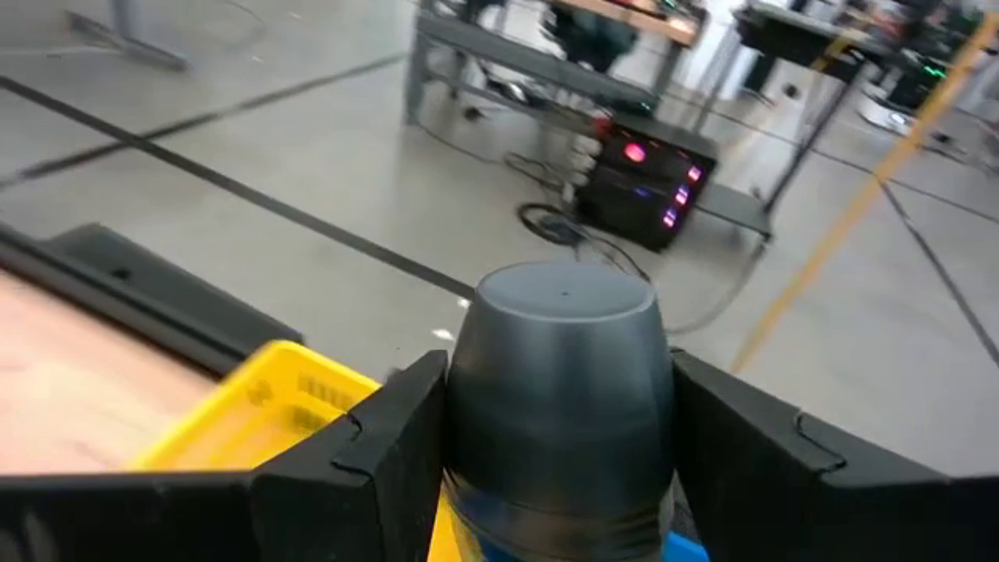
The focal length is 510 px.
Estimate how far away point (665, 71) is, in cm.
214.2
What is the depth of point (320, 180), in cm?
201.8
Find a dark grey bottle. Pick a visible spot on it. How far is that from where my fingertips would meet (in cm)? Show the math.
Where the fingertips would meet: at (551, 369), depth: about 10.9 cm
Dark grey bottle: at (559, 377), depth: about 7.9 cm
Forward = object depth - fingertip depth = 7.9 - 10.9 = -3.0 cm
Right of the fingertips: about -0.2 cm
Down from the fingertips: about -0.4 cm
Total distance = sqrt(forward^2 + right^2 + down^2) = sqrt((-3.0)^2 + (-0.2)^2 + (-0.4)^2) = 3.0 cm
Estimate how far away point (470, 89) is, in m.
2.637
